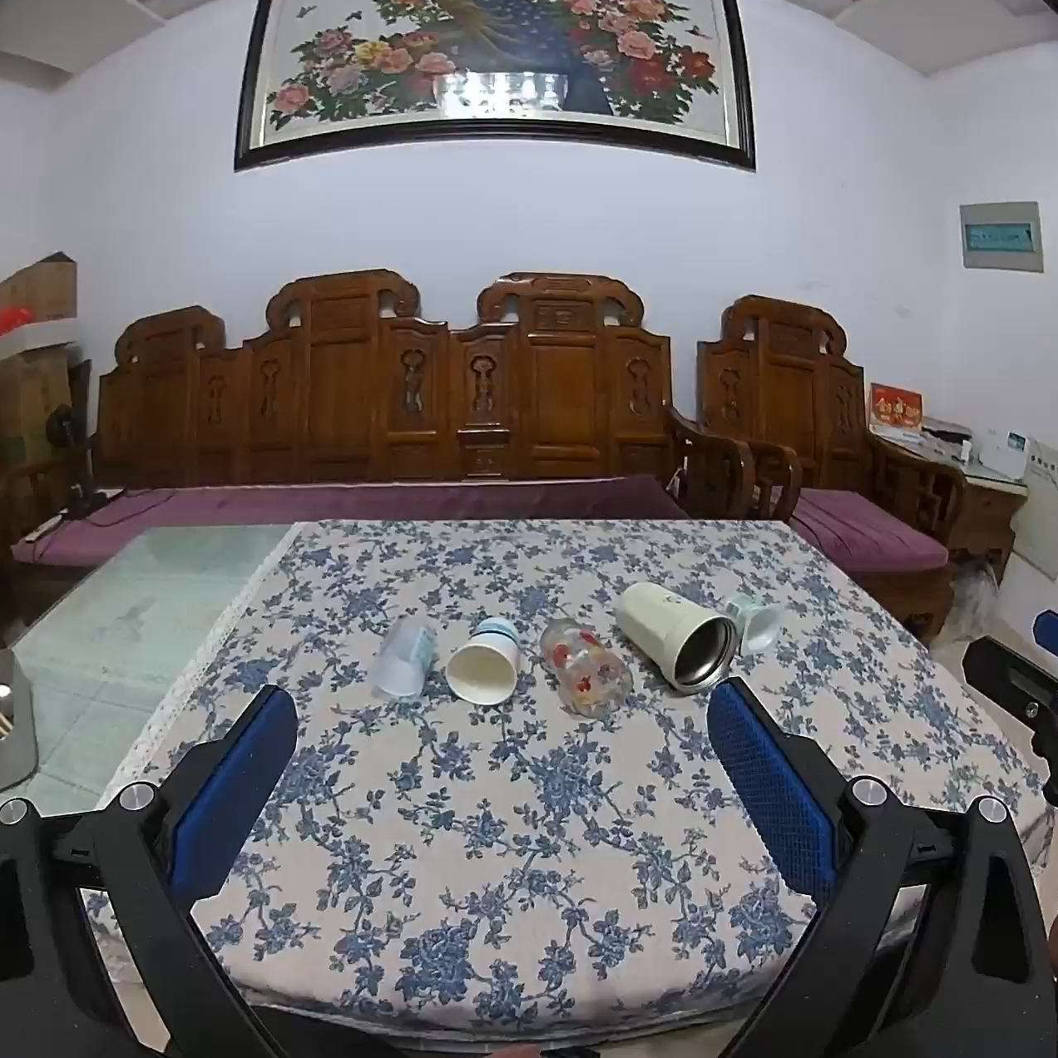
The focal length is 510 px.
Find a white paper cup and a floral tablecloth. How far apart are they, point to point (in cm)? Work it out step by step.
White paper cup: at (482, 664), depth: about 49.1 cm
Floral tablecloth: at (489, 851), depth: about 34.2 cm
Difference in the image plane: about 11.8 cm
Depth difference = 49.1 - 34.2 = 14.9 cm
Total distance = sqrt(difference in the image plane^2 + depth difference^2) = sqrt(11.8^2 + 14.9^2) = 19.0 cm
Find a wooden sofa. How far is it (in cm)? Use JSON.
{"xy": [422, 410], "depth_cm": 154.7}
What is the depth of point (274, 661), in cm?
55.0
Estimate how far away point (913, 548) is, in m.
1.06
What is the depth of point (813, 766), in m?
0.07
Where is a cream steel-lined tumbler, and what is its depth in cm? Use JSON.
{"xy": [678, 635], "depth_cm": 48.5}
